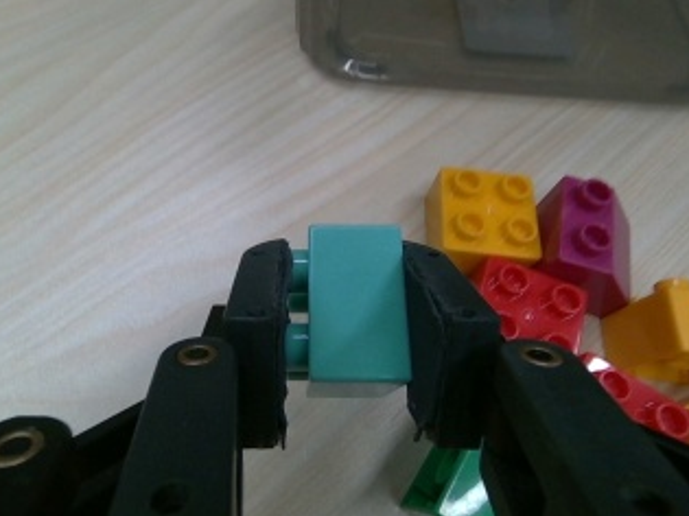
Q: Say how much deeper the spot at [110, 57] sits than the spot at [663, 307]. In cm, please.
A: 5 cm
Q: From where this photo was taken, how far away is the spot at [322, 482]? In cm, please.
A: 14 cm
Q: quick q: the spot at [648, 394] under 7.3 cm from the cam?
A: no
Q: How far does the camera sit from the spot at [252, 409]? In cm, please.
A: 8 cm
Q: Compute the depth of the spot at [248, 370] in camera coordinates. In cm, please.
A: 8 cm
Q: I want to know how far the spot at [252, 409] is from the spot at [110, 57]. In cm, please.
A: 18 cm
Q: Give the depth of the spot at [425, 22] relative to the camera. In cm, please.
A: 22 cm
